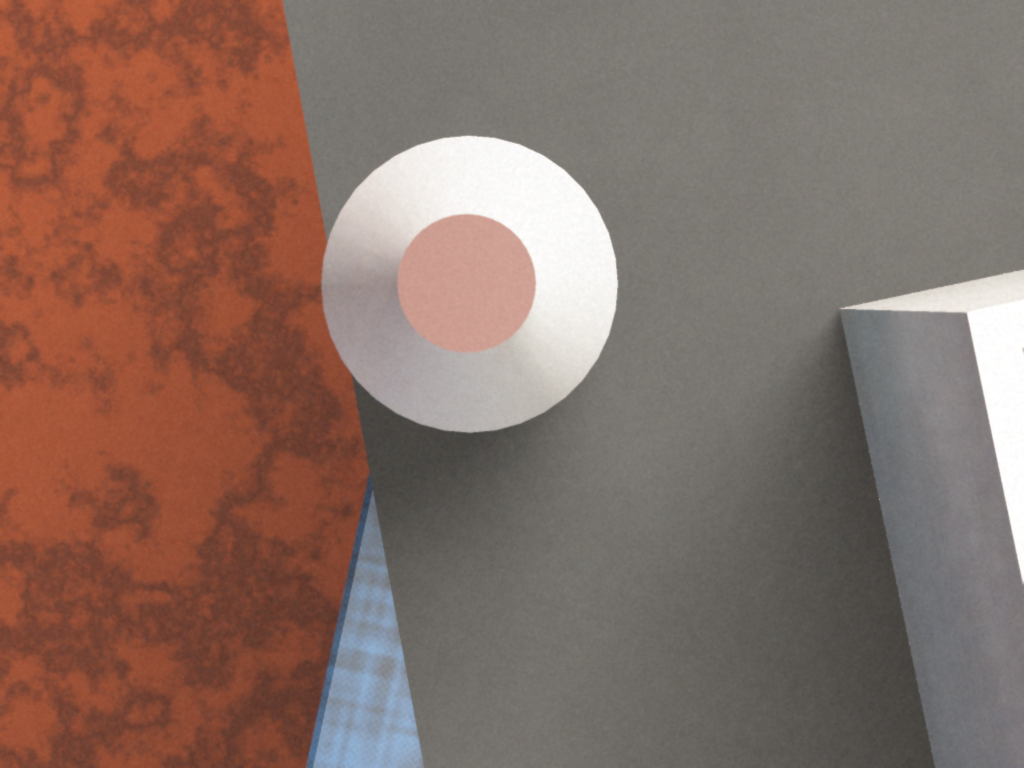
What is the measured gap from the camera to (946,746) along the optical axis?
774 mm

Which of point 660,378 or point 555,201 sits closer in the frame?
point 555,201

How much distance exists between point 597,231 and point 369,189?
0.054m

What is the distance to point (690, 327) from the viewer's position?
0.806 m

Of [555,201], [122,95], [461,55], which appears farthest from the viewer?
[122,95]

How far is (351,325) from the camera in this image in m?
0.665

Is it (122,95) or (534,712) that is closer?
(534,712)

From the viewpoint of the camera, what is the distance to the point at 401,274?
618 mm

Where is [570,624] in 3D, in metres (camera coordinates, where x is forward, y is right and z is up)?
(0.808, 0.016, -0.068)

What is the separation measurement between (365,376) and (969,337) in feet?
0.499

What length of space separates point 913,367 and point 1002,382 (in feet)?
0.315

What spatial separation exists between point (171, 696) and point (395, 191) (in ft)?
3.039

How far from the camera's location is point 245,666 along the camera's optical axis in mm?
1549

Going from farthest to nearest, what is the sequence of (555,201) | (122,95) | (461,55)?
(122,95), (461,55), (555,201)

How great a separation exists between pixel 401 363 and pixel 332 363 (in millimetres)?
890

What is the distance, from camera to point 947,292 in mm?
746

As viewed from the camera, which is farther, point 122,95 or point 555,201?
point 122,95

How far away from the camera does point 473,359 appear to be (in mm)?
645

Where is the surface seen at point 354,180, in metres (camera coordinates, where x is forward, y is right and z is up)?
(0.804, -0.044, 0.057)

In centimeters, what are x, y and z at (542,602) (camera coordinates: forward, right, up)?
(80.8, 0.9, -6.2)

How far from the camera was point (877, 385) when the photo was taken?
2.486 ft

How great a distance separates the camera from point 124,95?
1539 mm

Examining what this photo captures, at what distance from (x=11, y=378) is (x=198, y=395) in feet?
0.332
